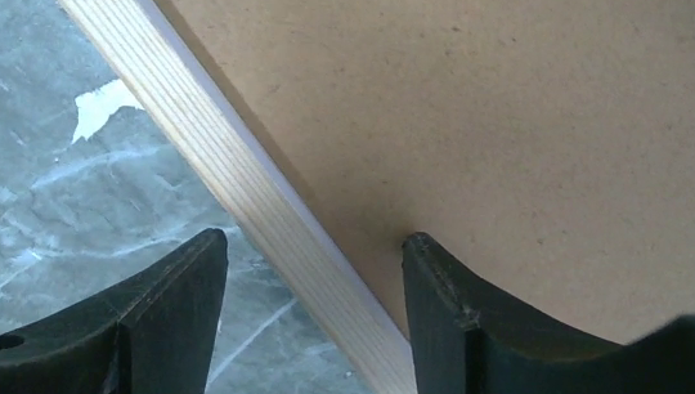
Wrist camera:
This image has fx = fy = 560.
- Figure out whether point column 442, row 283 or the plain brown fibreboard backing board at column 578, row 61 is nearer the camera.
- Point column 442, row 283
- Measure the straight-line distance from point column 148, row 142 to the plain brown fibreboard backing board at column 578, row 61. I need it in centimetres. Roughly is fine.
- About 12 cm
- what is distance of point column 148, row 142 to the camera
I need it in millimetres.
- About 155 mm
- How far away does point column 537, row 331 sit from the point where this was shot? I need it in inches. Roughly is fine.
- About 3 in
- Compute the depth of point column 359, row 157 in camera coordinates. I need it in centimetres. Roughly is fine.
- About 15 cm
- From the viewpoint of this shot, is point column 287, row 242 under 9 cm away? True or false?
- False
